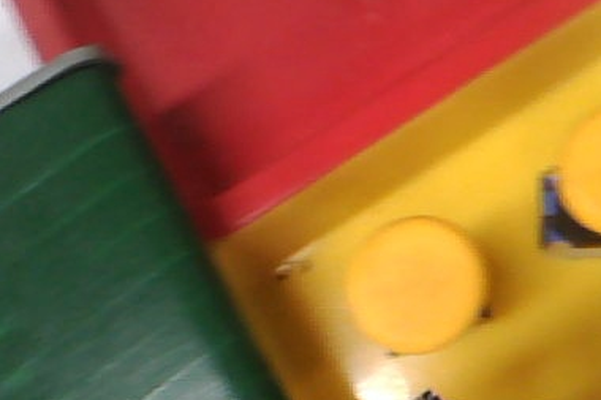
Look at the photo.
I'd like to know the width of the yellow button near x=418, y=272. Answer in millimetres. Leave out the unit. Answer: 37
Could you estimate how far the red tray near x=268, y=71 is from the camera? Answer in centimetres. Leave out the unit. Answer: 29.6
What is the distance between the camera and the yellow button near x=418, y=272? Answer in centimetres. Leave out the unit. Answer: 20.4
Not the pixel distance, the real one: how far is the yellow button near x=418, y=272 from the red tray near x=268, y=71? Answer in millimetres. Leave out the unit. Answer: 131
